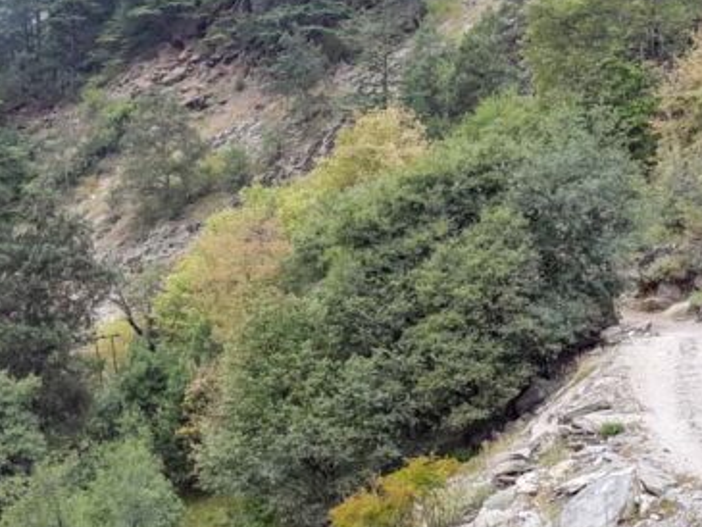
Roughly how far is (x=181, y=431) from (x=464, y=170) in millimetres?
10179

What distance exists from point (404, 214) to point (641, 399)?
23.8 ft

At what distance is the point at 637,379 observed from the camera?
14938 millimetres

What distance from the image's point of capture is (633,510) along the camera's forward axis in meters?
8.68

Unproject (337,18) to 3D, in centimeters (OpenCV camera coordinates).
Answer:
(-72, -1393, 5115)

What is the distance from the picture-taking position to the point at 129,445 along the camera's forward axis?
21.3 m

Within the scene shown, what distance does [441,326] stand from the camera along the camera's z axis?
56.7 ft

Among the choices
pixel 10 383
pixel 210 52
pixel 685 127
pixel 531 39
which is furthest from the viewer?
pixel 210 52

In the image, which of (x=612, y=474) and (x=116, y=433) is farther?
(x=116, y=433)

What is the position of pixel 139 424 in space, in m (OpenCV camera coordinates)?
(-5.86, 4.47, 24.74)

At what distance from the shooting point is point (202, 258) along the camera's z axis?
27.5m

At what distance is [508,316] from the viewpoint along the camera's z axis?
17.5m

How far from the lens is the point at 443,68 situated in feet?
124

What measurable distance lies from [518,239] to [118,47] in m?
47.8

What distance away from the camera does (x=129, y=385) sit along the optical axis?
26.6 meters

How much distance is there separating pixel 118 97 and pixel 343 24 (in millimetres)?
15953

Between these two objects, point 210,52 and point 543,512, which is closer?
point 543,512

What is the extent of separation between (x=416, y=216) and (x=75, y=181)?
37287mm

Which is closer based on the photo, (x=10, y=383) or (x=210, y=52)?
(x=10, y=383)

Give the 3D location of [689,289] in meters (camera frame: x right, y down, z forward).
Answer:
(8.95, 0.69, 23.12)

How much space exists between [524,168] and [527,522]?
1054 cm

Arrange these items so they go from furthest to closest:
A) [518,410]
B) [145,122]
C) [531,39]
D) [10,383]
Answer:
[145,122]
[531,39]
[10,383]
[518,410]

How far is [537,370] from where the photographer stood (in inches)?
700
